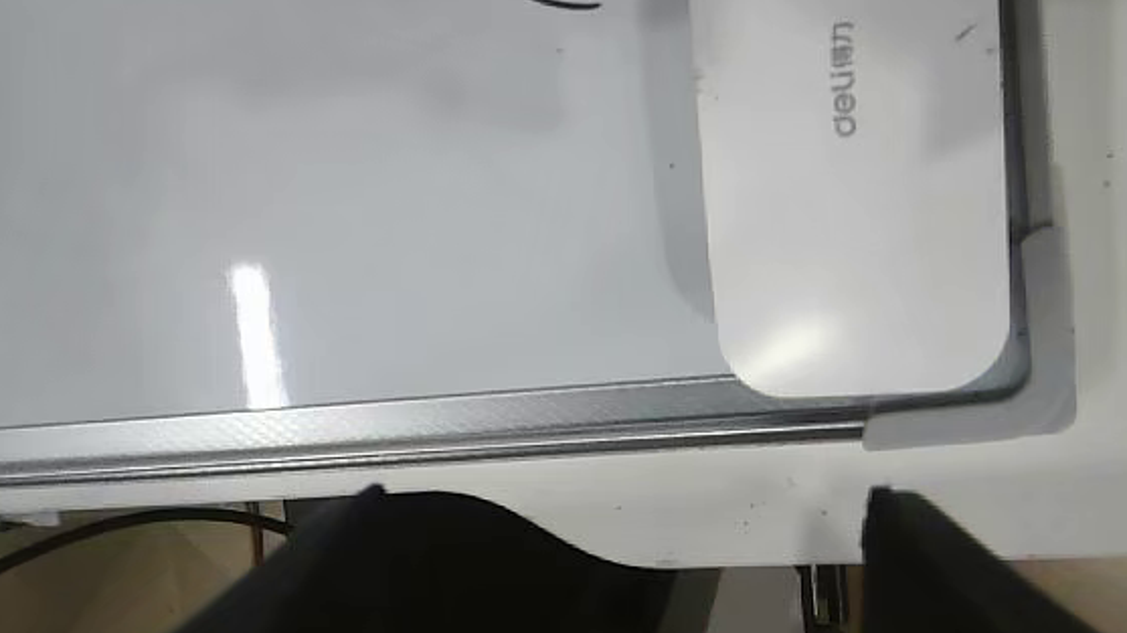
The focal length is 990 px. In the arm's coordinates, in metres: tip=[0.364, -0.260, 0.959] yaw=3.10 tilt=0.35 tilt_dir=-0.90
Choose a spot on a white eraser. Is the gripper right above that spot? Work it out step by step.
White eraser: pixel (854, 148)
Where the gripper would land: (726, 371)
Offset right in the picture ≈ 0.029 m
Offset up in the picture ≈ 0.052 m
Picture right, in the arm's axes = (cos(yaw), sin(yaw)) = (cos(3.10), sin(3.10)) = (-0.999, 0.042)
Picture up, in the arm's axes = (-sin(yaw), cos(yaw)) = (-0.042, -0.999)
Move = offset right · picture right + offset up · picture up = 0.029 · (-0.999, 0.042) + 0.052 · (-0.042, -0.999) = (-0.031, -0.051) m
New position = tip + move = (0.364, -0.260) + (-0.031, -0.051) = (0.333, -0.311) m
Length of the move = √((-0.031)² + (-0.051)²) = 0.060 m
Lined up (within 0.02 m)? 0.060 ≥ 0.02, so no
